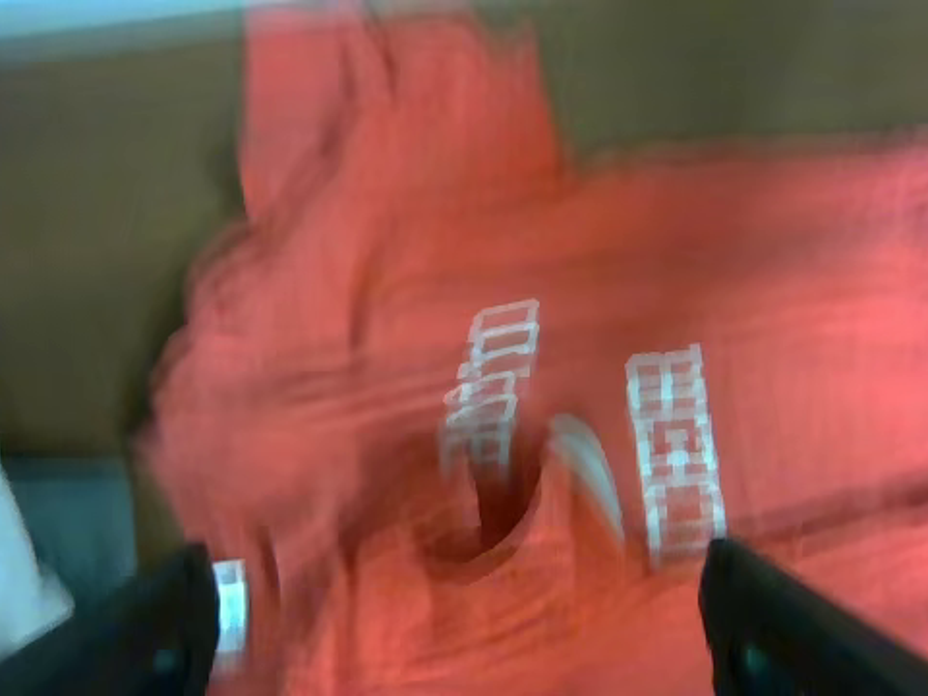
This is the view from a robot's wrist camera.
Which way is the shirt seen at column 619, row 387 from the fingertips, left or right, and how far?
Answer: Right: 0.093m.
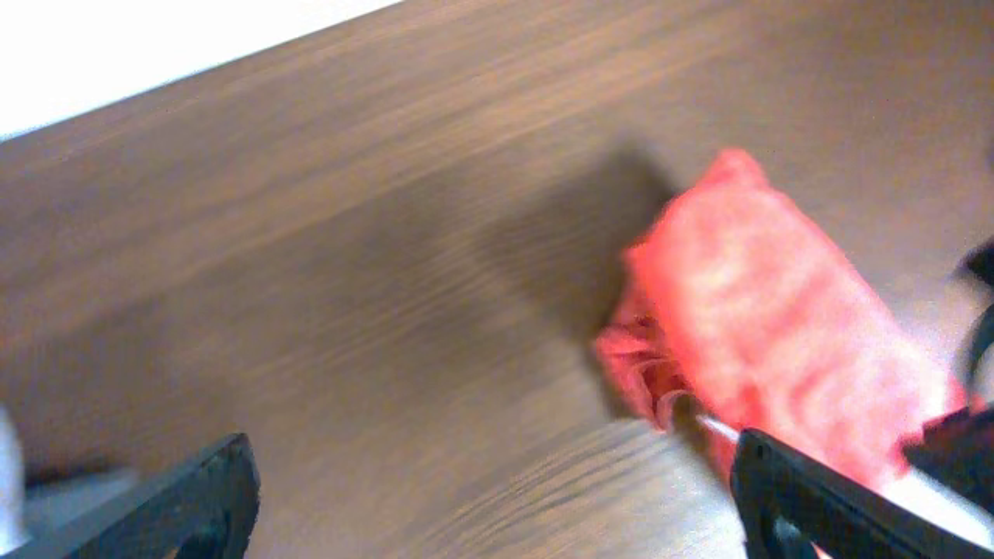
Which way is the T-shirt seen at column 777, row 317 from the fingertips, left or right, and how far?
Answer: Right: 0.190m.
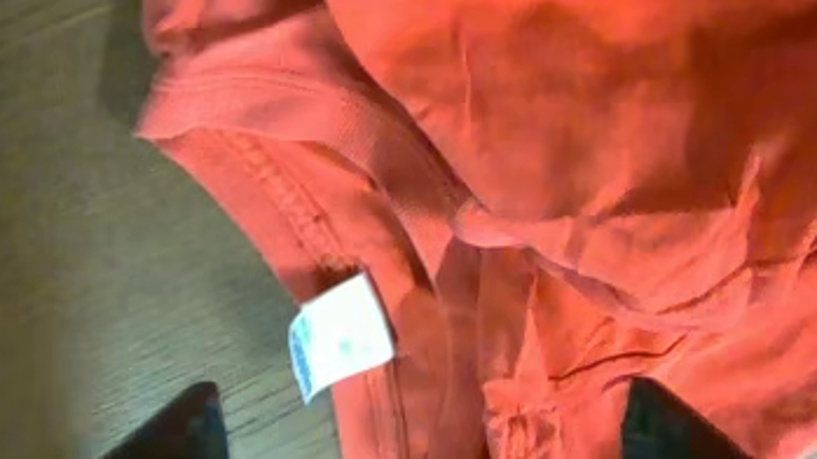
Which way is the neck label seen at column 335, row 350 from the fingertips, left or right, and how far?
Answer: Left: 0.033m.
